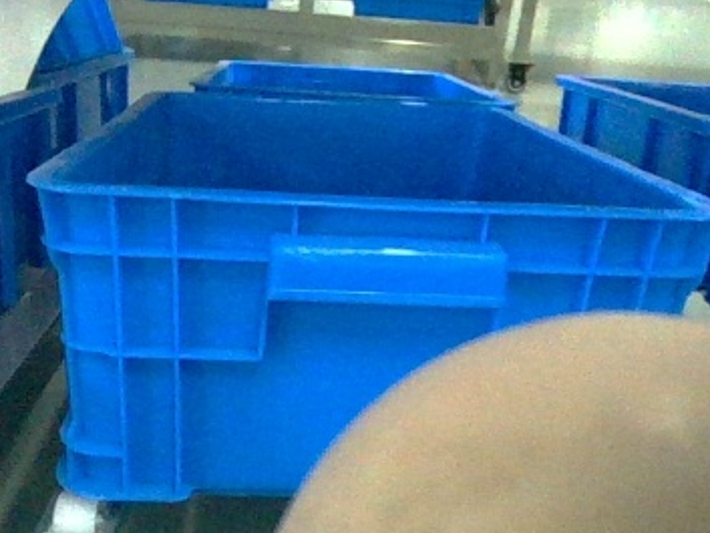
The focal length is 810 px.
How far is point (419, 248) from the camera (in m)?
0.350
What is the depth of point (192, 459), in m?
0.411
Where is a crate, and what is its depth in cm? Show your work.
Position in the image: (258, 274)
Endpoints: (64, 302), (704, 267)
Apparent span = √((704 − 64)² + (302 − 267)²) = 641 px
Actual span ≈ 29.8 cm
Depth = focal length × actual span ÷ apparent span = 810 × 29.8 ÷ 641 = 37.7 cm
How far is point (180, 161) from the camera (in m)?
0.746
